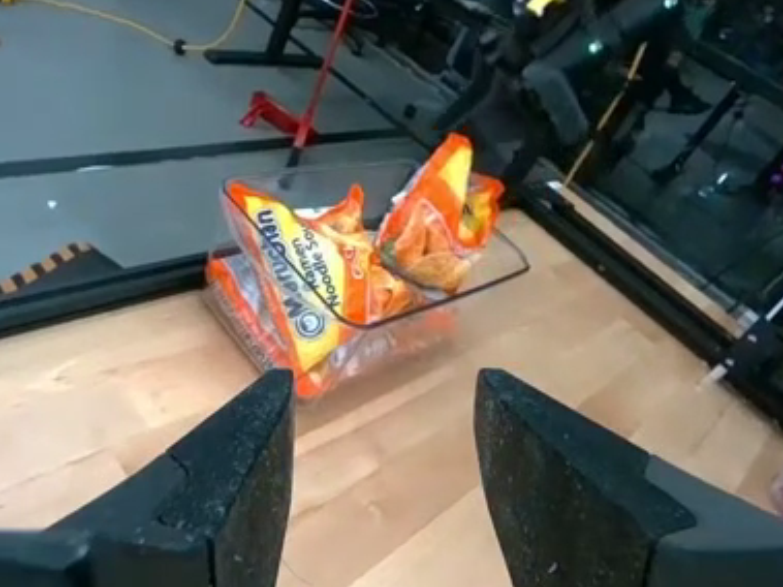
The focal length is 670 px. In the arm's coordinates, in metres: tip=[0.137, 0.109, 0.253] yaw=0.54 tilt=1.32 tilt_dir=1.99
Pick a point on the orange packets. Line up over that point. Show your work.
Orange packets: pixel (346, 271)
Going straight down, the gripper lands: below the image
Gap right in the image ≈ 0.085 m
Gap up in the image ≈ 0.300 m
Image right, in the arm's axes = (cos(yaw), sin(yaw)) = (cos(0.54), sin(0.54)) = (0.858, 0.514)
Image up, in the arm's axes = (-sin(yaw), cos(yaw)) = (-0.514, 0.858)
Move = gap right · image right + gap up · image up = 0.085 · (0.858, 0.514) + 0.300 · (-0.514, 0.858) = (-0.081, 0.301) m
New position = tip + move = (0.137, 0.109) + (-0.081, 0.301) = (0.056, 0.410) m
Length of the move = √((-0.081)² + 0.301²) = 0.312 m
Lined up before moving (within 0.02 m)? 0.312 ≥ 0.02, so no
